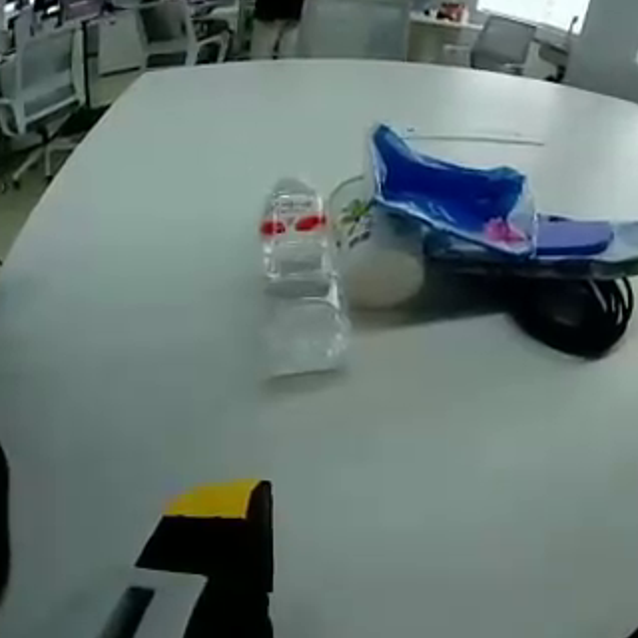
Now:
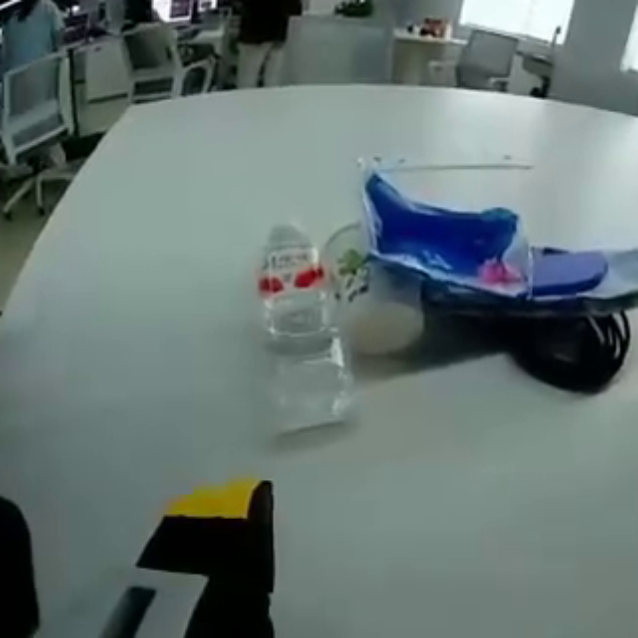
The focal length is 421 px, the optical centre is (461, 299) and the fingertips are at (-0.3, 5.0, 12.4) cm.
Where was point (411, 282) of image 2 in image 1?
[414, 230]
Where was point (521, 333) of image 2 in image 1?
[522, 294]
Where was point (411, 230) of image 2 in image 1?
[416, 182]
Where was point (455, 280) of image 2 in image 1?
[458, 232]
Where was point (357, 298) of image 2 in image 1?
[359, 244]
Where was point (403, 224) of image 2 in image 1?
[409, 175]
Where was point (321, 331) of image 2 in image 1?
[320, 275]
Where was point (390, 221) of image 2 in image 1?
[395, 170]
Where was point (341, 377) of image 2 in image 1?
[338, 321]
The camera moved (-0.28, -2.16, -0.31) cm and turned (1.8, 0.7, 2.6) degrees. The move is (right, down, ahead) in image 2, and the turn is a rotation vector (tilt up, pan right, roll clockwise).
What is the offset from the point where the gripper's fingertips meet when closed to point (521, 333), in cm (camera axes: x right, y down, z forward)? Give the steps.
In image 1: (522, 294)
Lens distortion: small
Corrected for the turn = (522, 294) rotated by (-1.8, -0.7, -2.6) degrees = (517, 305)
Disparity in y = 305 - 333 = -28 px
Pixels from centre = 305 - 299 = 6 px
Depth = (focal length * move down - pixels from centre * move ahead) / disparity = (421 * (-2.16) - 6 * (-0.31)) / (-28) = (-909.36 - (-1.86)) / (-28) = -907.5 / (-28) = 32.4 cm
Right of the camera = (x - centre x) * depth / focal length = (521 - 461) * 32.4 / 421 = 4.6 cm
Down from the camera = (y - centre y) * depth / focal length = (333 - 299) * 32.4 / 421 = 2.6 cm
From the fingertips = (right, down, depth) - fingertips = (4.6, 2.6, 32.4) - (-0.3, 5.0, 12.4) = (4.9, -2.4, 20.0) cm
Would closing now pinch that exact spot? no
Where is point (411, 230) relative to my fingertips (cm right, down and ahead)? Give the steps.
In image 1: (416, 182)
Lens distortion: small
Corrected for the turn = (416, 182) rotated by (-1.8, -0.7, -2.6) degrees = (406, 198)
Disparity in y = 198 - 230 = -32 px
Pixels from centre = 198 - 299 = -101 px
Depth = (focal length * move down - pixels from centre * move ahead) / disparity = (421 * (-2.16) - (-101) * (-0.31)) / (-32) = (-909.36 - 31.31) / (-32) = -940.67 / (-32) = 29.4 cm
Right of the camera = (x - centre x) * depth / focal length = (411 - 461) * 29.4 / 421 = -3.5 cm
Down from the camera = (y - centre y) * depth / focal length = (230 - 299) * 29.4 / 421 = -4.8 cm
From the fingertips = (right, down, depth) - fingertips = (-3.5, -4.8, 29.4) - (-0.3, 5.0, 12.4) = (-3.2, -9.8, 17.0) cm
Would closing now pinch that exact spot? no
